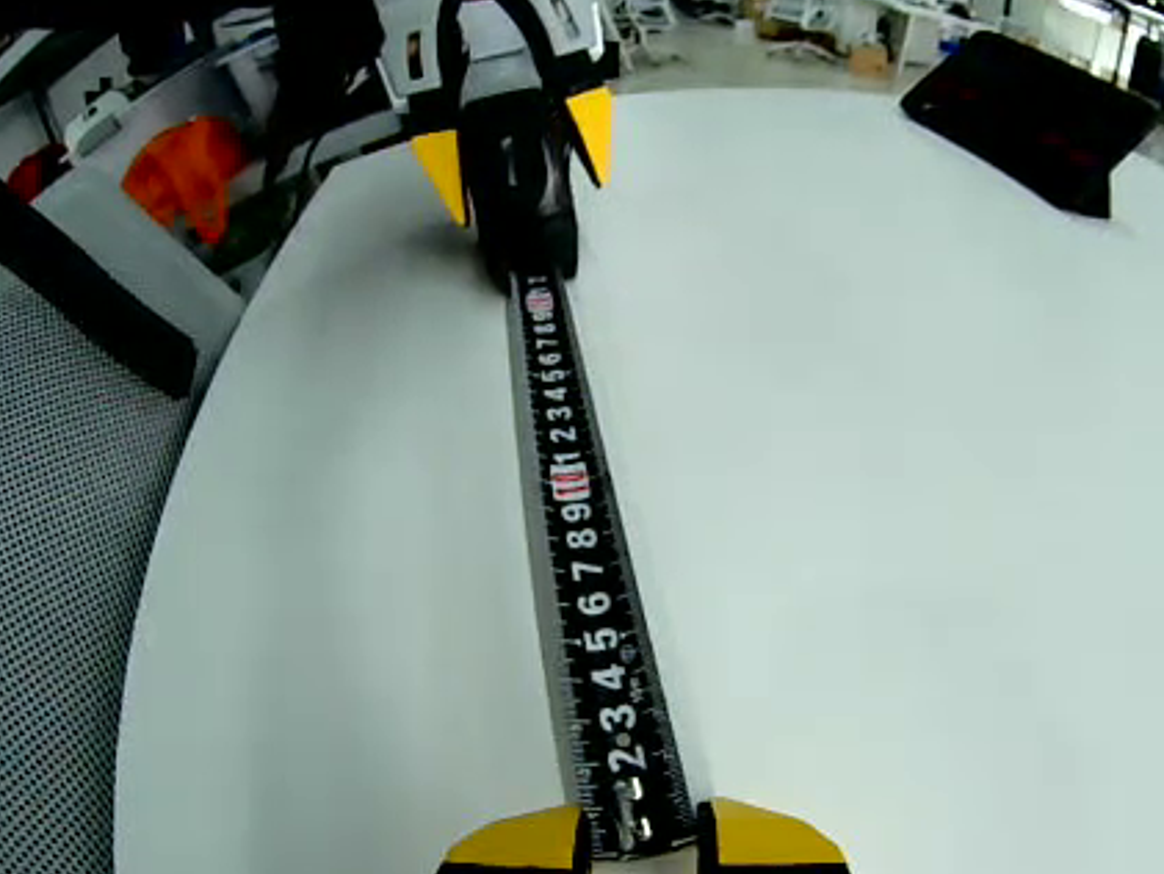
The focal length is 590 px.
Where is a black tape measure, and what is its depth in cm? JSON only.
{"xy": [612, 712], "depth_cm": 13.1}
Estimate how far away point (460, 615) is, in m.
0.156
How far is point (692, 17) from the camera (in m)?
3.274
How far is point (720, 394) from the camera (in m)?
0.197
